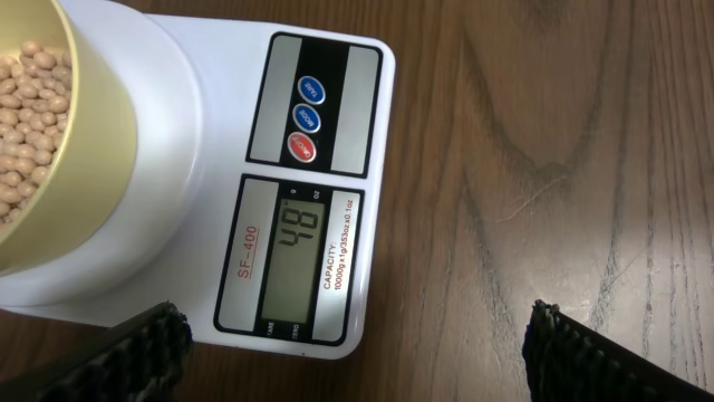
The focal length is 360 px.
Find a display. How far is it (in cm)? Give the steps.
Position in the image: (298, 228)
Endpoints: (283, 320), (302, 201)
Apparent size = √((302 − 283)² + (320 − 201)²) = 121 px
Real size ≈ 5.1 cm
Distance = focal length × real size ÷ apparent size = 360 × 5.1 ÷ 121 = 15.2 cm
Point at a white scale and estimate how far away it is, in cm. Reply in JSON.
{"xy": [234, 238], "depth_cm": 15.8}
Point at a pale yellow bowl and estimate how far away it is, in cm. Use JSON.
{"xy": [80, 193], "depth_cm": 11.6}
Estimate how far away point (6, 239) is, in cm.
9.9
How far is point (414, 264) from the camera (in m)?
0.171
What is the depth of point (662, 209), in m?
0.169
